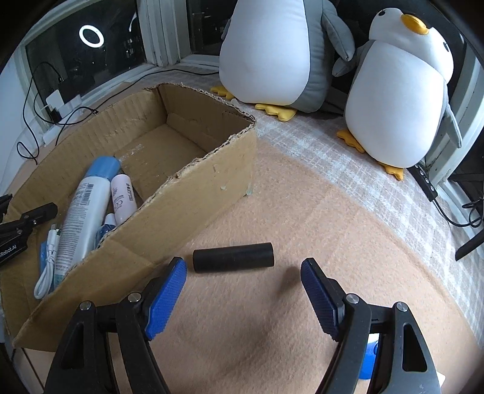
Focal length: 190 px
Query: Along the horizontal axis of the image, is the cardboard box at <193, 179> left or right of the blue cap at <104, 167>?
Result: Right.
Query: If the robot picked up the black cylinder, would it need to carry it left or right to reach the blue cap at <104, 167>?
Result: Left.
Query: To bring the cardboard box at <193, 179> over to the black cylinder, does the robot need to move it down or up in the image?
Result: Down.
Query: In image coordinates, must the blue cap at <104, 167> move up or down to reach the black cylinder?
Result: Down.
